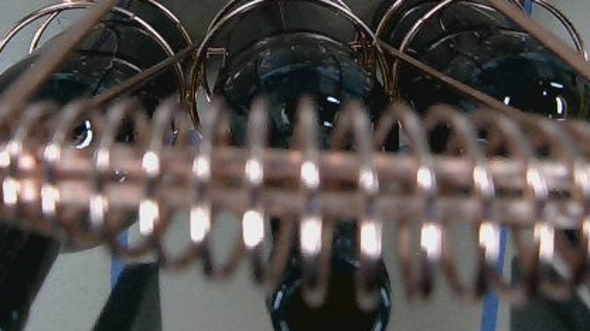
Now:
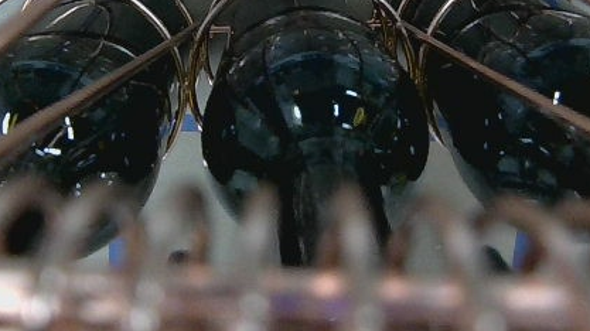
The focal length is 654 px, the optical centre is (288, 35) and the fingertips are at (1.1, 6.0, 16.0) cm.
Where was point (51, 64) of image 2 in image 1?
[73, 76]
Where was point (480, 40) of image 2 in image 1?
[446, 55]
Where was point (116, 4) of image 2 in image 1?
[123, 27]
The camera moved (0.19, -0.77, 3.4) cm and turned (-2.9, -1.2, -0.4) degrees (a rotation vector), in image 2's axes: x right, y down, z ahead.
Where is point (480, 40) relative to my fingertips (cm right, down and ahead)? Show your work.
Match in image 1: (446, 55)
Lens distortion: small
Corrected for the turn = (446, 55) rotated by (2.9, 1.2, 0.4) degrees = (460, 23)
Disparity in x = 460 - 480 = -20 px
Pixels from centre = 460 - 288 = 172 px
Depth = (focal length * move right - pixels from centre * move ahead) / disparity = (654 * 0.19 - 172 * 3.4) / (-20) = (124.26 - 584.8) / (-20) = -460.54 / (-20) = 23.0 cm
Right of the camera = (x - centre x) * depth / focal length = (480 - 288) * 23.0 / 654 = 6.8 cm
Down from the camera = (y - centre y) * depth / focal length = (40 - 35) * 23.0 / 654 = 0.2 cm
Offset = (right, down, depth) - fingertips = (6.8, 0.2, 23.0) - (1.1, 6.0, 16.0) = (5.7, -5.8, 7.0) cm
Is that point where the fingertips would close? no
